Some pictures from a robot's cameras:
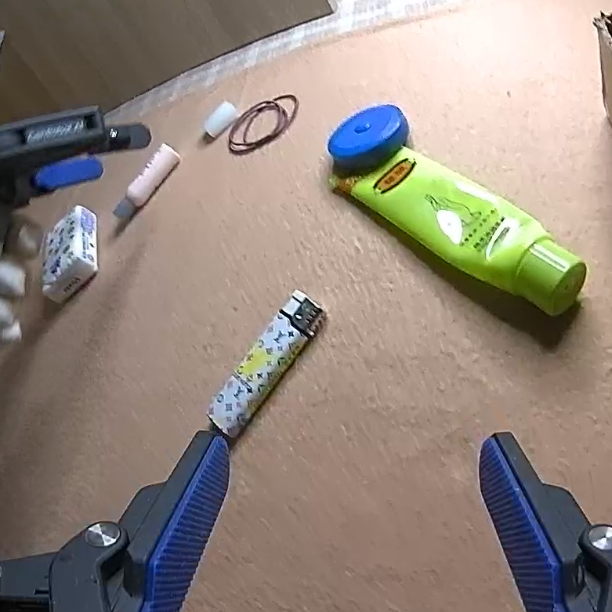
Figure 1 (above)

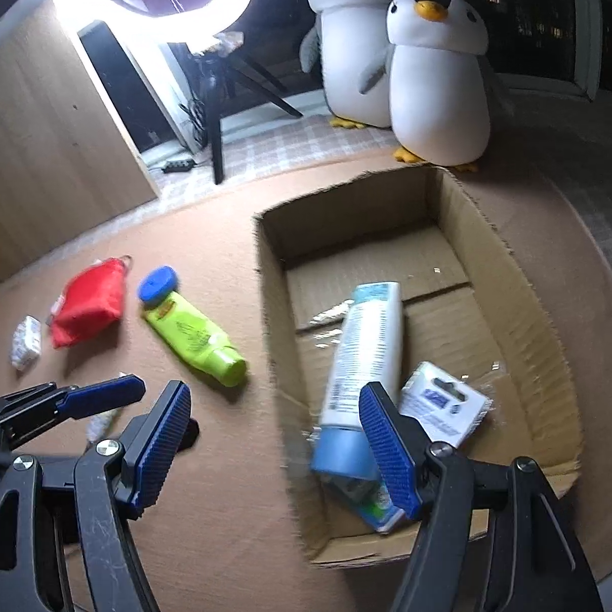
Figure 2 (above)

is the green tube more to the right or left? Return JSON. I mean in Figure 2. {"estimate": "left"}
